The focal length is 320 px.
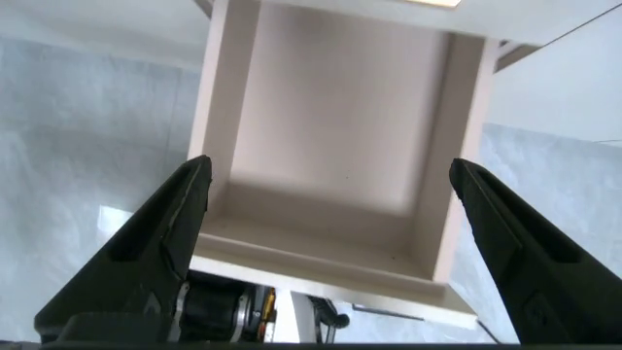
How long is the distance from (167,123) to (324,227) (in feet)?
2.054

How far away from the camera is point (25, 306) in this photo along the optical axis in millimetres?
1066

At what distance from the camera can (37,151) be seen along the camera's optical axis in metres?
0.980

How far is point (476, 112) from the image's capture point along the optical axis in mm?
375

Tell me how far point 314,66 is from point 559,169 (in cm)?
75.6

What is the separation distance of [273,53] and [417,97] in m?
0.240

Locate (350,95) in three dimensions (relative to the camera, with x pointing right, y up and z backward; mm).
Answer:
(67, 127, -516)

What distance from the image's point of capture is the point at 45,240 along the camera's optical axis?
3.348 ft

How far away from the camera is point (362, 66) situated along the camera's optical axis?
19.79 inches

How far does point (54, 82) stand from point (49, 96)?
4.9 cm

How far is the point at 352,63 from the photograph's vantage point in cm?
50.3

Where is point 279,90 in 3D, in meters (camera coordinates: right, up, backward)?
(-0.048, 0.137, -0.526)

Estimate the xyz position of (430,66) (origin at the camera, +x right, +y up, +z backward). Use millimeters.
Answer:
(188, 167, -493)

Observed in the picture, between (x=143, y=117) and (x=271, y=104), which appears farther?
(x=143, y=117)

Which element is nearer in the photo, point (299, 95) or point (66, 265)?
point (299, 95)

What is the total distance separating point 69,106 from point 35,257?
0.509 meters

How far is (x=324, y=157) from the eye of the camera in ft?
1.748

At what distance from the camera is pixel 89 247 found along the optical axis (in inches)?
39.63

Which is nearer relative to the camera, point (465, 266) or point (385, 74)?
point (385, 74)

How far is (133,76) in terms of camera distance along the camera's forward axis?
0.918 meters

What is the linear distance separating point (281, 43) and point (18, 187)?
3.372 feet
